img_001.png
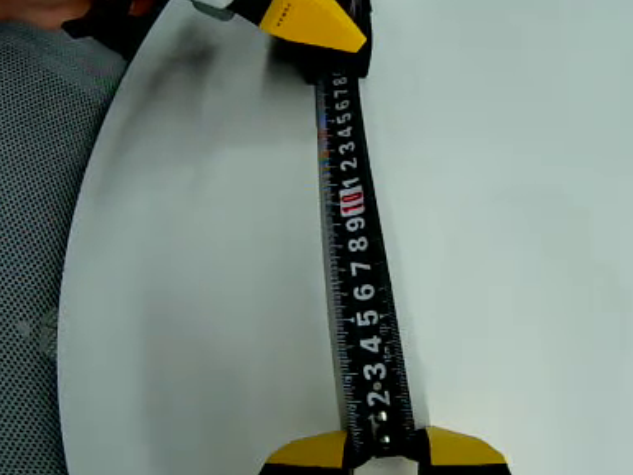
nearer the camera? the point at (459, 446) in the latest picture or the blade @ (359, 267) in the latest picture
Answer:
point at (459, 446) in the latest picture
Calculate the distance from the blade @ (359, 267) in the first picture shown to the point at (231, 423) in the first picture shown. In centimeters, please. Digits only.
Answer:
8.9
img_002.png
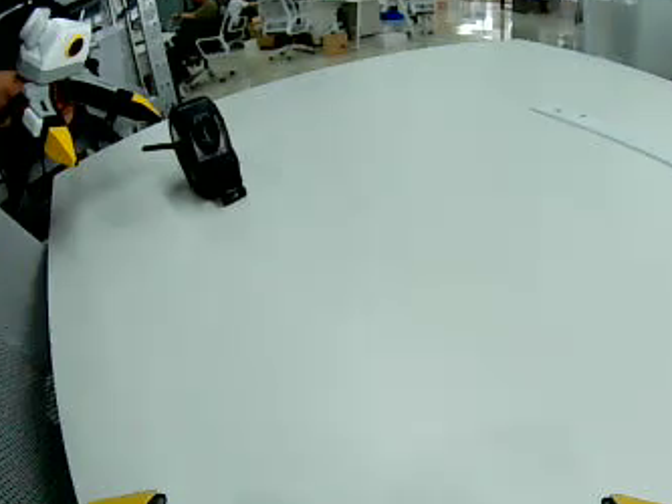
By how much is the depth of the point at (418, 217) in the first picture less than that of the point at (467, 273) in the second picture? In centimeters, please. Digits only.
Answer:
9.9
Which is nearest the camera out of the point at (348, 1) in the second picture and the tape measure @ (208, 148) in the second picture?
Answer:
tape measure @ (208, 148) in the second picture
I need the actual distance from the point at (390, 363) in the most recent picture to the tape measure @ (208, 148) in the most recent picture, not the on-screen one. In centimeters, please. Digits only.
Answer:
26.7
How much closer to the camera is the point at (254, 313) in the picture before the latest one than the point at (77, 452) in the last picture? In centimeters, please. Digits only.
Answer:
3.6
